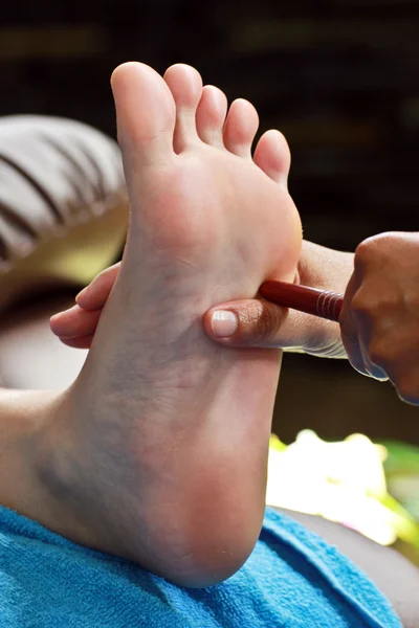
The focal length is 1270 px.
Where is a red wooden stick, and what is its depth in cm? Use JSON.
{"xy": [304, 298], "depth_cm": 59.9}
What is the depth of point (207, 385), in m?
0.63
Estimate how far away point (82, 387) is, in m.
0.65
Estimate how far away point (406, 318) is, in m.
0.51
